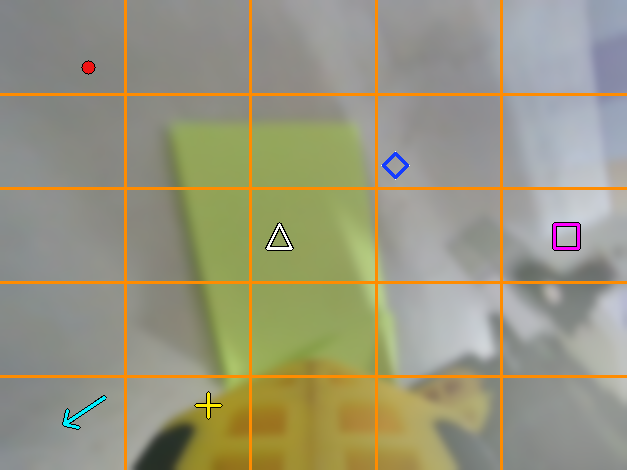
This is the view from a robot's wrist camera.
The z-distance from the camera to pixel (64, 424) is 11 cm.
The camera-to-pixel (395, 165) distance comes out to 21 cm.
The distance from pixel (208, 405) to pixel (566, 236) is 13 cm.
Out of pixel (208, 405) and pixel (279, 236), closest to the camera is pixel (208, 405).
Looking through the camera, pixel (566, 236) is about 13 cm away.
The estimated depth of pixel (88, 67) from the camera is 11 cm.
